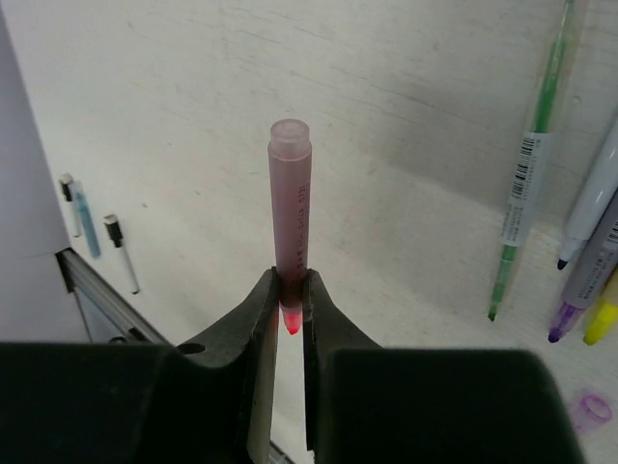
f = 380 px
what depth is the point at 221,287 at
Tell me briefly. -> About 35.5 centimetres.
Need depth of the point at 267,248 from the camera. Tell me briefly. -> Close to 28.5 centimetres.
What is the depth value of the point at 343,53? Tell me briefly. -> Somewhere near 18.5 centimetres.
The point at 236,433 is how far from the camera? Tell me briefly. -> About 6.7 centimetres.
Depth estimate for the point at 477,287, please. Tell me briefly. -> I'd say 18.9 centimetres.
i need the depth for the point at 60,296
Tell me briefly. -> Estimated at 71.4 centimetres.
